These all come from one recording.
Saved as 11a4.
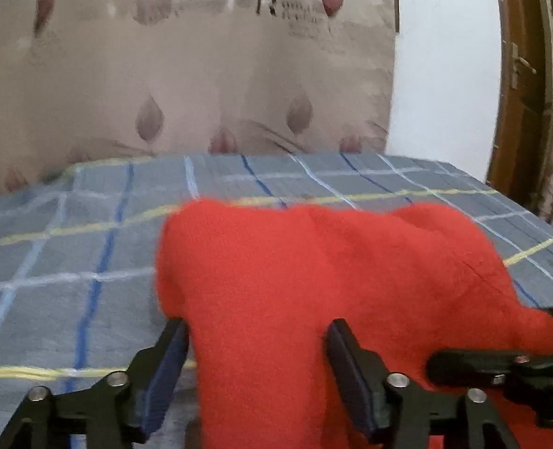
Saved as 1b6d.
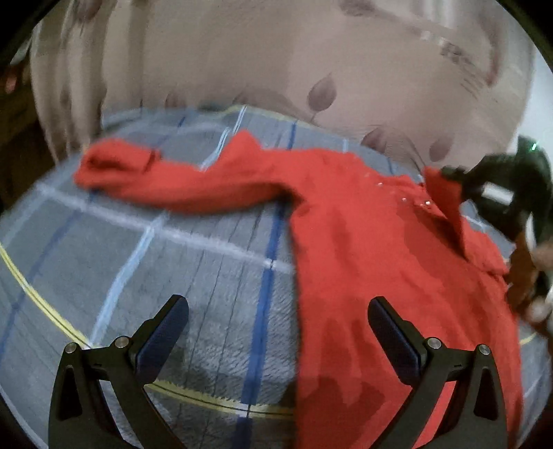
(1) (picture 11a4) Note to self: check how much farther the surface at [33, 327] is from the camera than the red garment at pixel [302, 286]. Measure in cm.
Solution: 2.9 cm behind.
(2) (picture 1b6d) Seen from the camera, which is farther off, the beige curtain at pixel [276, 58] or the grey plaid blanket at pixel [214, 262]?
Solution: Looks like the beige curtain.
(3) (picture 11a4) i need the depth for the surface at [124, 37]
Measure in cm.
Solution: The camera is 37.6 cm from the surface at [124, 37].
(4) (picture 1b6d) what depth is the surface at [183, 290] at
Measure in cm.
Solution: It's 13.4 cm away.
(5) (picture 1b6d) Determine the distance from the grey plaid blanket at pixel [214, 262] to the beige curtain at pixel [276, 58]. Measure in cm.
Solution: I'd say 38.9 cm.
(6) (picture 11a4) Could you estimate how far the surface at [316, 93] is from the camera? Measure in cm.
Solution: It's 52.7 cm away.
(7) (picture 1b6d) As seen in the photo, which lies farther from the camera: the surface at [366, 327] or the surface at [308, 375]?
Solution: The surface at [366, 327] is more distant.
